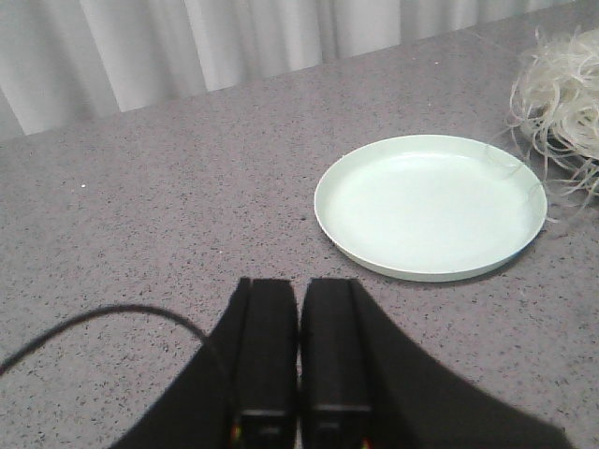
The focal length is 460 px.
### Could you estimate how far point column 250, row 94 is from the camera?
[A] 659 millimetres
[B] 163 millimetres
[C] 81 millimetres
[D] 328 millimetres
[A]

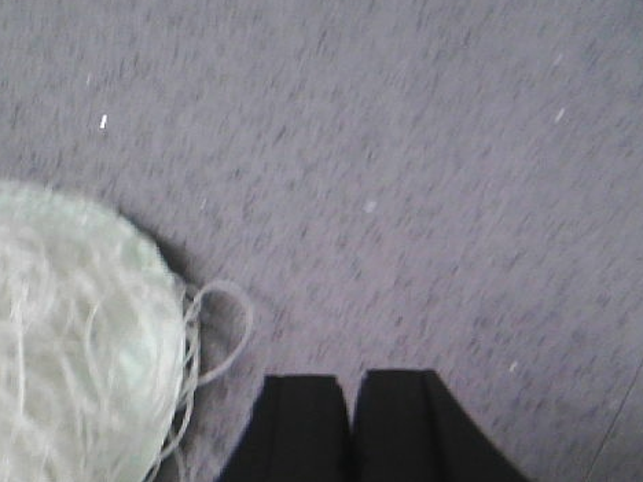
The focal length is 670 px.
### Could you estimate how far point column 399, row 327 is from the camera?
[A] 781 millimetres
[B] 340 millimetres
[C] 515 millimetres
[B]

